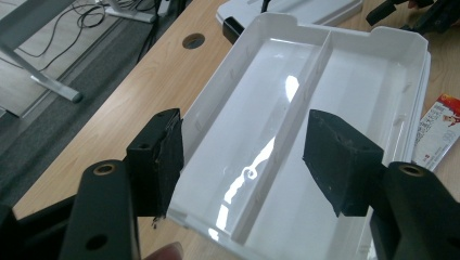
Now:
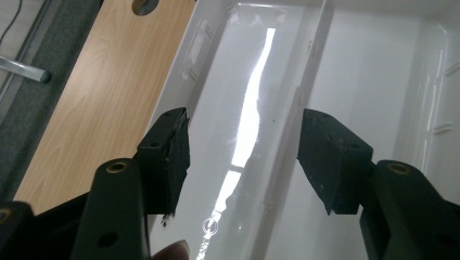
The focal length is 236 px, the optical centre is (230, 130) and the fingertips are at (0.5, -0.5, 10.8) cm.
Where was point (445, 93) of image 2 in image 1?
[401, 101]
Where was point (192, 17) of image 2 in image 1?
[237, 41]
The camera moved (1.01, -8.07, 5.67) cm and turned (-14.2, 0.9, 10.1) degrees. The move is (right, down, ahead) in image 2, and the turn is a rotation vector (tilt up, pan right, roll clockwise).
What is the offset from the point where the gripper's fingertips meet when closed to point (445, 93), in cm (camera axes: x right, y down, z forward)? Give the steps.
Same point in image 1: (401, 101)
Lens distortion: small
Corrected for the turn = (401, 101) rotated by (14.2, -0.9, -10.1) degrees = (395, 7)
Shift in y = 7 − 93 = -86 px
Pixels from centre = 7 − 130 = -123 px
Depth = (focal length × move down − pixels from centre × move ahead) ÷ shift = (236 × (-8.07) − (-123) × 5.67) ÷ (-86) = (-1904.52 − (-697.41)) ÷ (-86) = -1207.11 ÷ (-86) = 14.0 cm
Right of the camera = (x − centre x) × depth ÷ focal length = (445 − 230) × 14.0 ÷ 236 = 12.8 cm
Down from the camera = (y − centre y) × depth ÷ focal length = (93 − 130) × 14.0 ÷ 236 = -2.2 cm
Offset = (right, down, depth) − fingertips = (12.8, -2.2, 14.0) − (0.5, -0.5, 10.8) = (12.3, -1.7, 3.2) cm
Would the fingertips close on that exact spot? no
